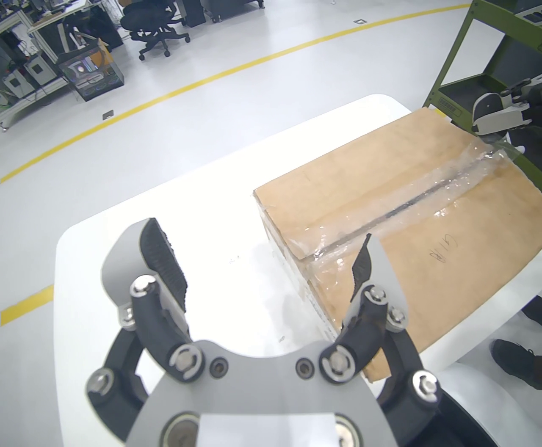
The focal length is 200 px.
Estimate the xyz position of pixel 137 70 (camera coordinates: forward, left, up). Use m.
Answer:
(2.182, 1.440, 1.782)

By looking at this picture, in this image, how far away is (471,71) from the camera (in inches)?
59.01

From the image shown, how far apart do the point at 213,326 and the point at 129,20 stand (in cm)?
316.5

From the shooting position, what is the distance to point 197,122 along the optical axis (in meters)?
1.588

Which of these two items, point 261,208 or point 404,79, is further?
point 404,79

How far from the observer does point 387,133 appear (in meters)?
0.288

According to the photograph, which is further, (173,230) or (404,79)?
(404,79)

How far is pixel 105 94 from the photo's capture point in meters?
2.024

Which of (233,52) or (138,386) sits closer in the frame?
(138,386)

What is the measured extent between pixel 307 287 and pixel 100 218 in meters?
0.547

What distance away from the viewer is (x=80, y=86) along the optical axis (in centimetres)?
191.7

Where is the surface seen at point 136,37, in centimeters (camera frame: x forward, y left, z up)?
(216.8, 148.0, 219.9)

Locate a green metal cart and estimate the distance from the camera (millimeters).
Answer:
[449,63], 657 millimeters

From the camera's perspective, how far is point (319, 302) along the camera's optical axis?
20.8 cm

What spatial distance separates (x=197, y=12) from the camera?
8.196 feet

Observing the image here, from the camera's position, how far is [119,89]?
202.7 cm

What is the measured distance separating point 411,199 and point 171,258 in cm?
26.6

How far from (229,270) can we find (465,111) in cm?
103.1
